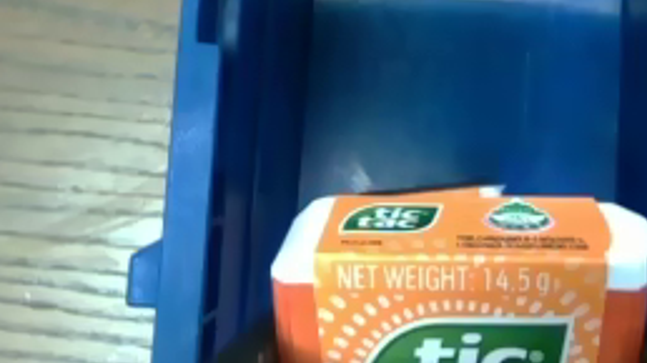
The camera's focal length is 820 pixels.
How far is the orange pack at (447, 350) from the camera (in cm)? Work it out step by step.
Physical span ≈ 3.4 cm
Opposite edges: (282, 350), (640, 350)
Span in pixels = 640 - 282 = 358 px
Distance = focal length × physical span / span in pixels = 820 × 3.4 / 358 = 7.8 cm
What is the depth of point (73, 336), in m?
0.197
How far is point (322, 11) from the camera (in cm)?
20.2
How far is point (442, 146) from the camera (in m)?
0.201
